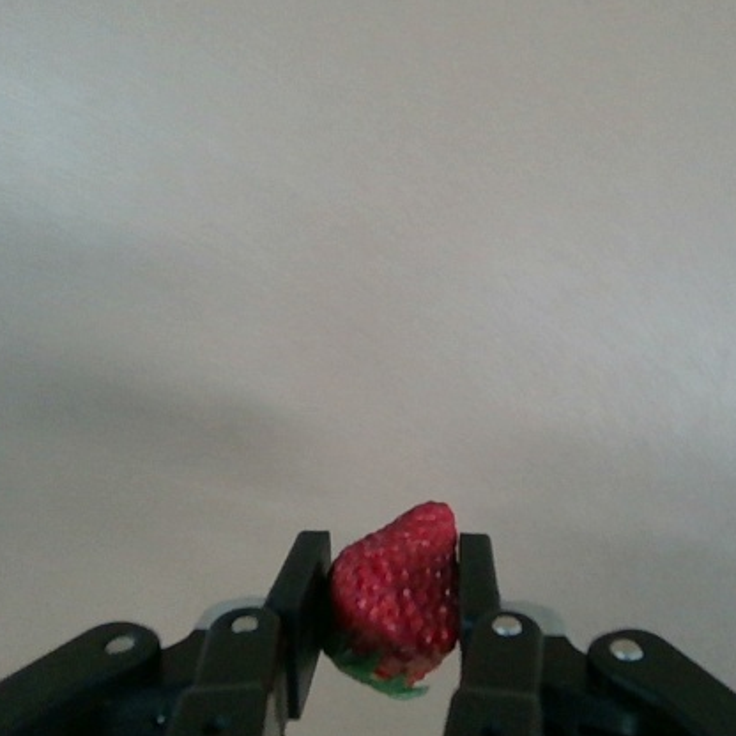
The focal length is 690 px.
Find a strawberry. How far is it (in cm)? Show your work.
Location: (391, 584)
Edges: (392, 522), (392, 694)
Span in the image = 694 - 522 = 172 px
Real span: about 3.4 cm
Depth = focal length * real span / span in the image = 690 * 3.4 / 172 = 13.6 cm
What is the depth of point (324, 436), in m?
0.31
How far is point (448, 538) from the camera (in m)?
0.15
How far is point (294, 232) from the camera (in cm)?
30.3
